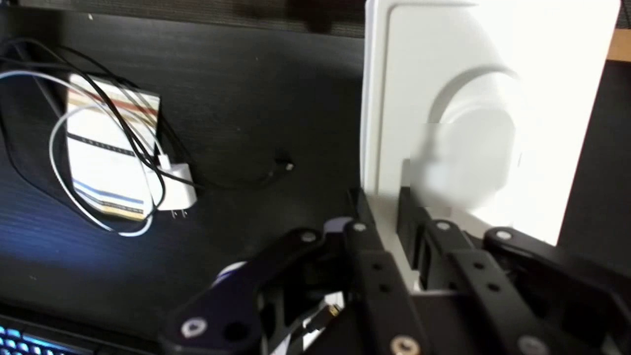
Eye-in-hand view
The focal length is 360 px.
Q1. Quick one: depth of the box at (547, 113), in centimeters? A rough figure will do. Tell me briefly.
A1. Maybe 16 cm.

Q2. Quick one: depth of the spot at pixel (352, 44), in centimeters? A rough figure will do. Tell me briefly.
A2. Maybe 33 cm.

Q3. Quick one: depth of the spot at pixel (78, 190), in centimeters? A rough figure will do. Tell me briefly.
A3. Maybe 43 cm.

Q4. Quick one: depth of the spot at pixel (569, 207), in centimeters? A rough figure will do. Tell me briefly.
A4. Maybe 36 cm.

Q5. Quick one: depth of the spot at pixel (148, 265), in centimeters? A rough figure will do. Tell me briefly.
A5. Maybe 46 cm.

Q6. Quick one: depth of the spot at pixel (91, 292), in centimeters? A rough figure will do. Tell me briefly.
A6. Maybe 49 cm.

